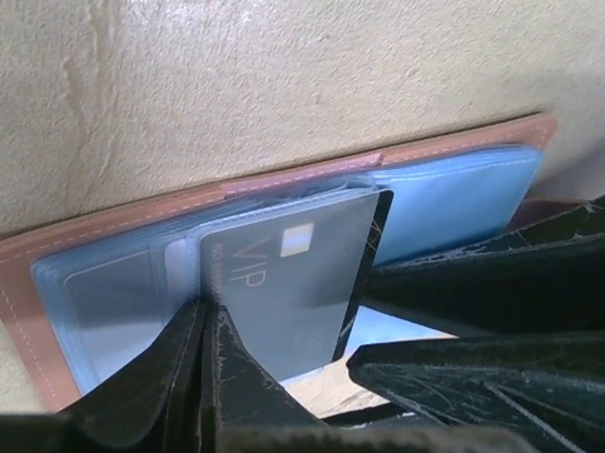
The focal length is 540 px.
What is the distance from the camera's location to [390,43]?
0.121 metres

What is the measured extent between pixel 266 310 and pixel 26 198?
0.255 ft

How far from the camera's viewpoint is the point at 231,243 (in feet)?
0.444

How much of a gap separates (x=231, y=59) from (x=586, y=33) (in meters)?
0.098

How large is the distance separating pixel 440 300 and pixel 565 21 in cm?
8.6

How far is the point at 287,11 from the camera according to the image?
10.4 cm

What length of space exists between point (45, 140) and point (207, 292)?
0.062 m

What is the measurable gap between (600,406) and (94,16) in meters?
0.144

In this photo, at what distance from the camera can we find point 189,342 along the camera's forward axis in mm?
107

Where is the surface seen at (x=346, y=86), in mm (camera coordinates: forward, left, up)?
(124, -10, 32)

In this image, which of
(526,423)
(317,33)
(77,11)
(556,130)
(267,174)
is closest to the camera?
(77,11)

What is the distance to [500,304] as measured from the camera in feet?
0.580

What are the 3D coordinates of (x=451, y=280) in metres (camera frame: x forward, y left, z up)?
(0.171, -0.045, -0.017)

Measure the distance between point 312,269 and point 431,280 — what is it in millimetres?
40

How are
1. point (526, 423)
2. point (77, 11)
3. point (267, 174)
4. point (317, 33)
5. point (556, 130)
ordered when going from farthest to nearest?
point (556, 130) > point (526, 423) > point (267, 174) > point (317, 33) > point (77, 11)

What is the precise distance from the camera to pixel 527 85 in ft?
0.503

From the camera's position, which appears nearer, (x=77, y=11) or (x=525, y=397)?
(x=77, y=11)

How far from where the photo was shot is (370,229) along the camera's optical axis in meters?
0.154

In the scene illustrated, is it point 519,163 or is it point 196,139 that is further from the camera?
point 519,163

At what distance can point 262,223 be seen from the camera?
0.441 ft

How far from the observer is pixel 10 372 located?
0.478 ft

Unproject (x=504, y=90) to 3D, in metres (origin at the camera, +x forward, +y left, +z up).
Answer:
(0.150, -0.053, 0.036)

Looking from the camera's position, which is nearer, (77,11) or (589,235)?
(77,11)
